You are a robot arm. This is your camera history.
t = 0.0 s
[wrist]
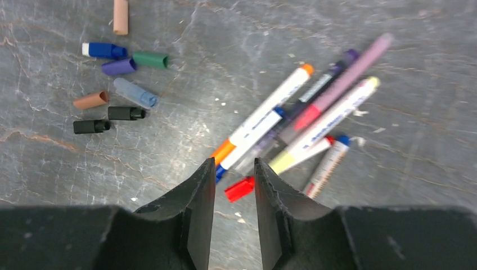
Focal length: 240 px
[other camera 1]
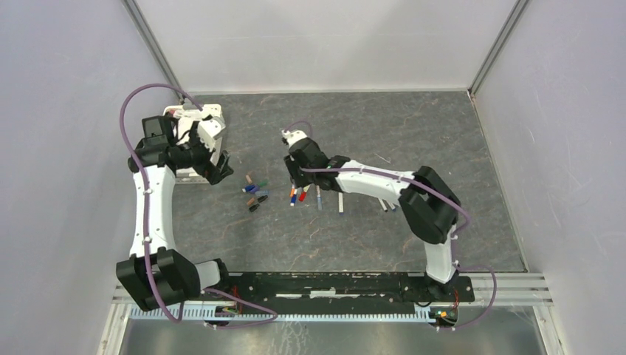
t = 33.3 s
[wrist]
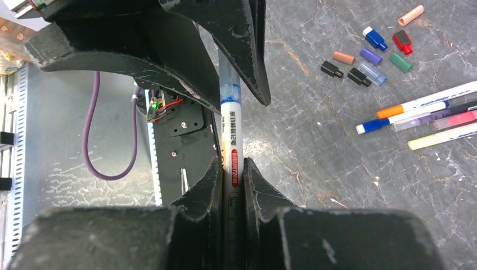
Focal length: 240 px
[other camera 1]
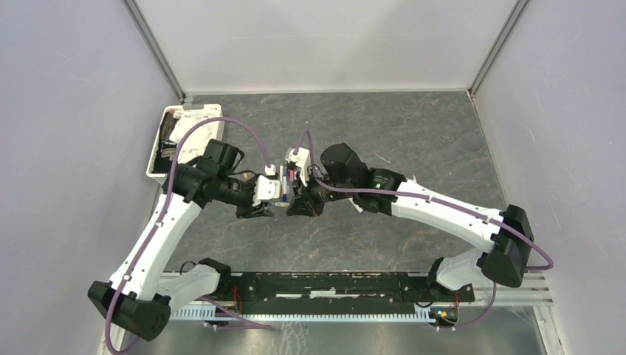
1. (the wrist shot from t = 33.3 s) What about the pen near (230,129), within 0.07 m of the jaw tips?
Yes.
